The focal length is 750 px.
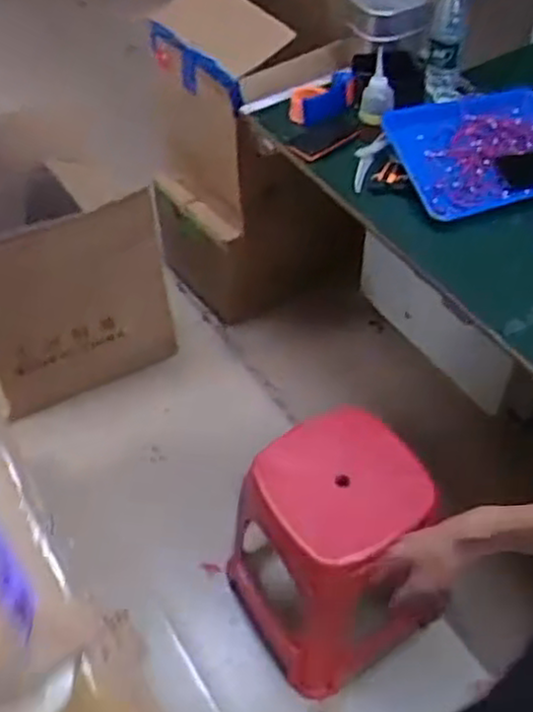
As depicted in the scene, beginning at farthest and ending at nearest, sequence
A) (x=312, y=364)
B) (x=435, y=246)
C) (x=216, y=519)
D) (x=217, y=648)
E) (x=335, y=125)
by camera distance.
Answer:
(x=312, y=364), (x=216, y=519), (x=217, y=648), (x=335, y=125), (x=435, y=246)

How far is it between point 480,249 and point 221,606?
2.843 ft

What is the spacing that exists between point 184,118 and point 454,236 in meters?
0.74

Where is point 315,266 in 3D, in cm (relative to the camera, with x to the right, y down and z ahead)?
(13.0, -23.5, 197.0)

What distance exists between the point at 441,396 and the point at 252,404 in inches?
17.57

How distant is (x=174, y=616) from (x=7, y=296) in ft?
2.38

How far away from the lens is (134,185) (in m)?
1.82

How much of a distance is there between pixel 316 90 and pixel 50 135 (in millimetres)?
674

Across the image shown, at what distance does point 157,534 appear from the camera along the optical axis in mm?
1617

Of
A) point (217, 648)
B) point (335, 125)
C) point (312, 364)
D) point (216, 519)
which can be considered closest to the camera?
point (335, 125)

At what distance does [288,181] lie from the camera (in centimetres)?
167.9

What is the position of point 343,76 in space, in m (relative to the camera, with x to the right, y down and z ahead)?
(0.139, -0.506, 1.341)

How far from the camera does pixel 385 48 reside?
4.503 ft

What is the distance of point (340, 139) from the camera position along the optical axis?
51.06 inches

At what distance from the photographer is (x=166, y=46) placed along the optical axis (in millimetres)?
1564

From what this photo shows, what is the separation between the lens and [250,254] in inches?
73.59

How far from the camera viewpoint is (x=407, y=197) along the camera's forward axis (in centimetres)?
121.9

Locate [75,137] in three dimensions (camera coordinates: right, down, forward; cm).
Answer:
(-43.7, -49.9, 171.2)

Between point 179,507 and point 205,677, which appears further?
point 179,507

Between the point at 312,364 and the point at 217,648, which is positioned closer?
the point at 217,648

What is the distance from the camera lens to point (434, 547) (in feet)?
2.28

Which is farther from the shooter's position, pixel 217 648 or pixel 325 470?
pixel 217 648

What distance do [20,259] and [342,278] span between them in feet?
2.91
